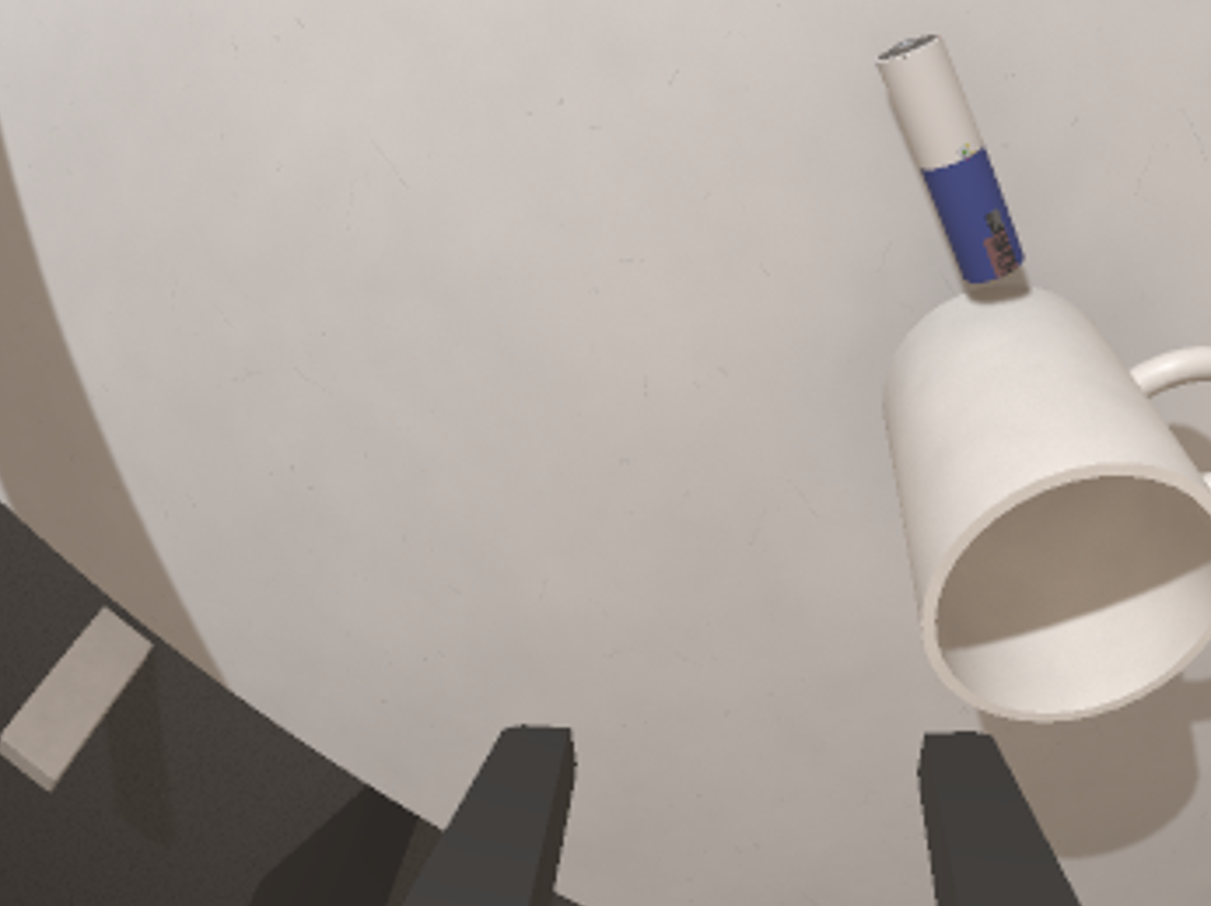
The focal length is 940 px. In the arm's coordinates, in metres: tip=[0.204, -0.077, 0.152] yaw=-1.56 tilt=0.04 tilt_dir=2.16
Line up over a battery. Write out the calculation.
Battery: pixel (953, 159)
Going straight down, the gripper lands at: (773, 238)
Gap right in the picture ≈ 0.045 m
Gap up in the picture ≈ 0.029 m
Picture right, in the arm's axes = (cos(yaw), sin(yaw)) = (cos(-1.56), sin(-1.56)) = (0.011, -1.000)
Picture up, in the arm's axes = (-sin(yaw), cos(yaw)) = (1.000, 0.011)
Move = gap right · picture right + gap up · picture up = 0.045 · (0.011, -1.000) + 0.029 · (1.000, 0.011) = (0.029, -0.045) m
New position = tip + move = (0.204, -0.077) + (0.029, -0.045) = (0.233, -0.122) m
Length of the move = √(0.029² + (-0.045)²) = 0.054 m
Lined up to begin with (within 0.02 m)? 0.054 ≥ 0.02, so no
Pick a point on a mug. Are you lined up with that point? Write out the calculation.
Mug: pixel (1083, 550)
Going straight down, the gripper lands at: (773, 238)
Gap right in the picture ≈ 0.090 m
Gap up in the picture ≈ -0.074 m
Picture right, in the arm's axes = (cos(yaw), sin(yaw)) = (cos(-1.56), sin(-1.56)) = (0.011, -1.000)
Picture up, in the arm's axes = (-sin(yaw), cos(yaw)) = (1.000, 0.011)
Move = gap right · picture right + gap up · picture up = 0.090 · (0.011, -1.000) + (-0.074) · (1.000, 0.011) = (-0.073, -0.091) m
New position = tip + move = (0.204, -0.077) + (-0.073, -0.091) = (0.131, -0.168) m
Length of the move = √((-0.073)² + (-0.091)²) = 0.117 m
Lined up (within 0.02 m)? 0.117 ≥ 0.02, so no
